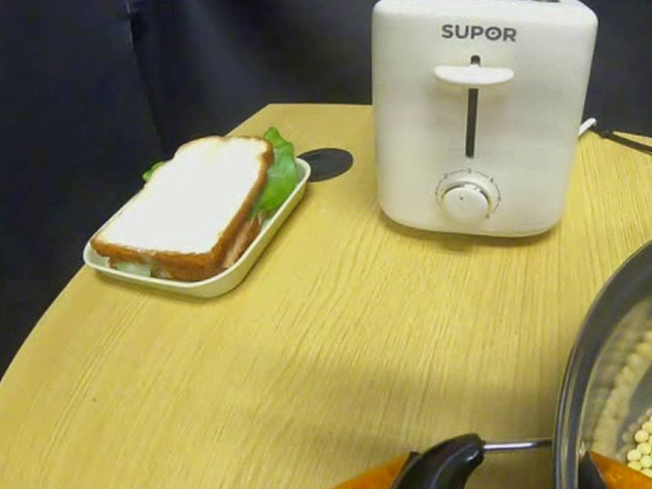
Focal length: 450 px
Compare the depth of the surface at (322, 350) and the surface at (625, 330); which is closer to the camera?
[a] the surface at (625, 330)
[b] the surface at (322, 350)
a
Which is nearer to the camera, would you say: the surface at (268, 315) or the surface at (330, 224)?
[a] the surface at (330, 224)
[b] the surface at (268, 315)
b
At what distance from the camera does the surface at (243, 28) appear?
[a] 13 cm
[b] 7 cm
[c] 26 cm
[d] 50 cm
d
